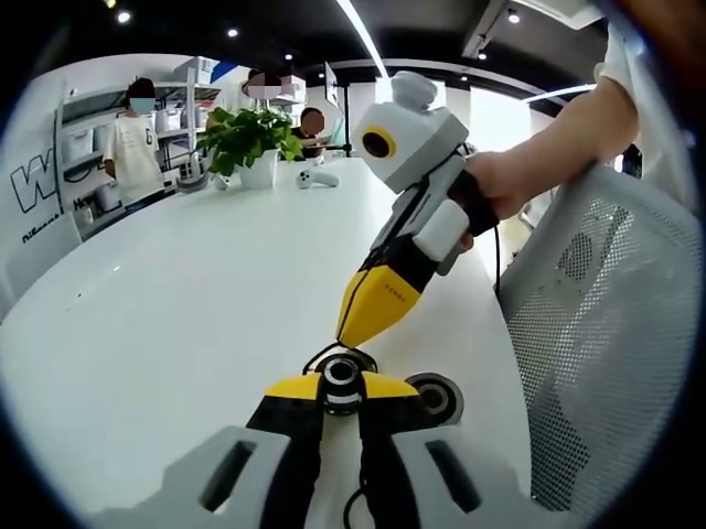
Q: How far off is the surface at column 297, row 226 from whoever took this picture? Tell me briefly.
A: Around 38.4 cm.
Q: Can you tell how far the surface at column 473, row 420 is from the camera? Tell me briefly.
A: Close to 10.7 cm.
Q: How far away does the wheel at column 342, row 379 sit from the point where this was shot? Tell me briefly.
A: It's about 12.5 cm away.
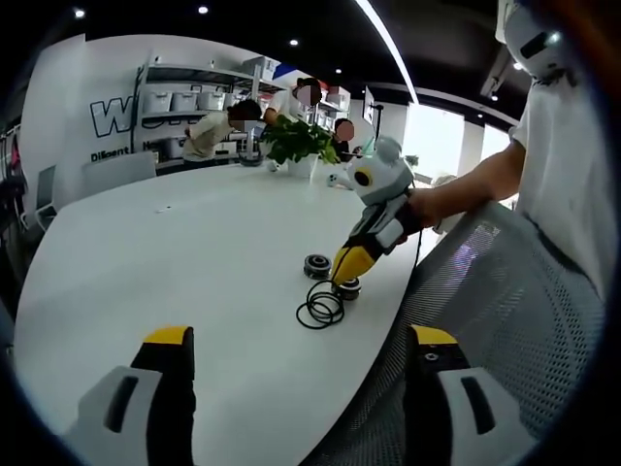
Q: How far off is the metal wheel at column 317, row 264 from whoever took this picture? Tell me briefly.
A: Around 29.8 cm.
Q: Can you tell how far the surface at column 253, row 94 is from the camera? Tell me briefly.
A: Close to 216.0 cm.
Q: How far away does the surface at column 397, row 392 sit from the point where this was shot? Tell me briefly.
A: It's about 14.2 cm away.
